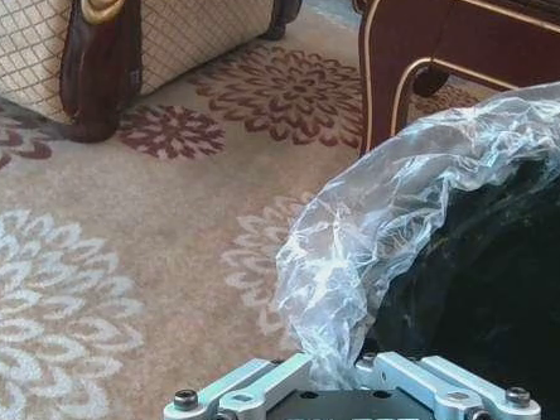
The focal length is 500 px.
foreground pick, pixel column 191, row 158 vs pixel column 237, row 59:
pixel column 191, row 158
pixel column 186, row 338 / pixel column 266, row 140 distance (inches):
22
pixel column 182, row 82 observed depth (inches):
49
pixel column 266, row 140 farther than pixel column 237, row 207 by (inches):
8
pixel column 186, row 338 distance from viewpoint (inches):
26
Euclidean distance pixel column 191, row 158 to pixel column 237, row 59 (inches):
21
